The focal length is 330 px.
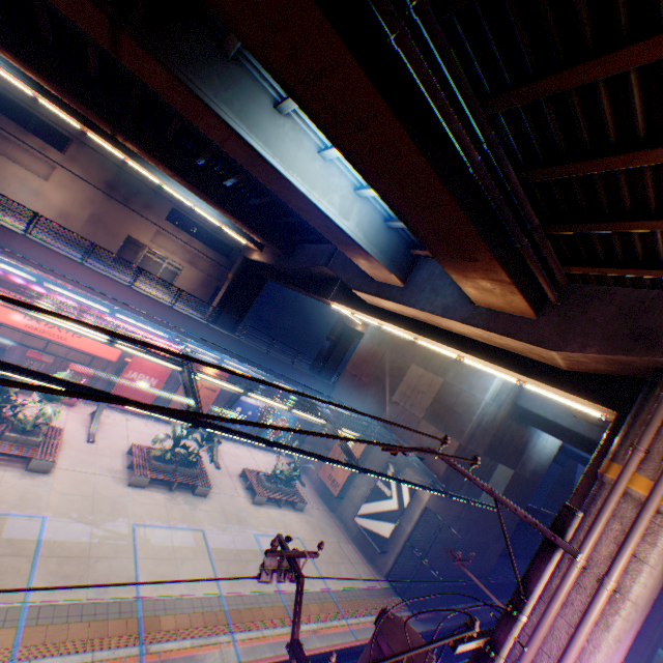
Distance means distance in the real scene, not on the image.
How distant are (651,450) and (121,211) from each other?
42.5 meters

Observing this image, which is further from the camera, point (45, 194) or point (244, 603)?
point (45, 194)

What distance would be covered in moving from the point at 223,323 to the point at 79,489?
64.5 ft

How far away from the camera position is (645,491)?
695 cm

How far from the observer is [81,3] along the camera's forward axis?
7.34 meters

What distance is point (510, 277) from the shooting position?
327 inches

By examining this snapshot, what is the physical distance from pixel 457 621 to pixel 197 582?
638 inches

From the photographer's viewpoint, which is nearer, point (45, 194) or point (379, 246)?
point (379, 246)

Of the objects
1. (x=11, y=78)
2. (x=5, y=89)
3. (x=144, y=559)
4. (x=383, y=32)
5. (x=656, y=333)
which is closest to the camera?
(x=383, y=32)

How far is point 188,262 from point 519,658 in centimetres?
4157

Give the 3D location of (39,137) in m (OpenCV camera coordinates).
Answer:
(-26.98, -17.97, 30.67)

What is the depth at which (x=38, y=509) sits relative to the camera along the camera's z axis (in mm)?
11633

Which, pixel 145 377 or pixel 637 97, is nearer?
pixel 637 97

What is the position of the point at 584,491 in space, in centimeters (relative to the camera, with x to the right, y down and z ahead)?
(635, 401, 830)

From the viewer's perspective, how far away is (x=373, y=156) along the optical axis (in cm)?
668

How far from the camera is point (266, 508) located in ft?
63.8

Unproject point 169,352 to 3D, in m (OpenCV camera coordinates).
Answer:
(-1.32, 0.17, 2.70)

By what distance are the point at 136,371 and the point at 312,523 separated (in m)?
14.4

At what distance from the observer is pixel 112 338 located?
32.9ft

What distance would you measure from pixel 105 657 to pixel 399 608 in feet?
46.9

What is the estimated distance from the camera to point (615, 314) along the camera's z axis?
324 inches

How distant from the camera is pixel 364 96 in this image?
17.4 feet

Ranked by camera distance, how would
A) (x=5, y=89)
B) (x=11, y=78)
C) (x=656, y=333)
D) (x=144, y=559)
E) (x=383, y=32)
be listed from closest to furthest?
(x=383, y=32)
(x=656, y=333)
(x=144, y=559)
(x=11, y=78)
(x=5, y=89)
